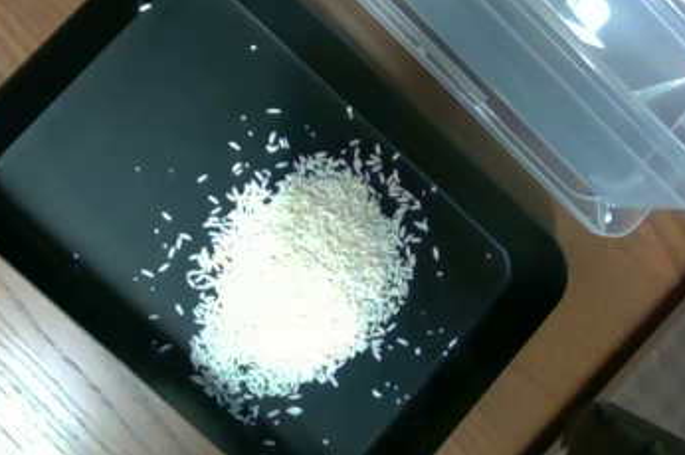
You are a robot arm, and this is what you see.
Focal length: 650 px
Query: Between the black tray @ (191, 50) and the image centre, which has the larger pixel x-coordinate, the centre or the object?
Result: the centre
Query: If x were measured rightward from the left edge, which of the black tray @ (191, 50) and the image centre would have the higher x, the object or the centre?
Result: the centre
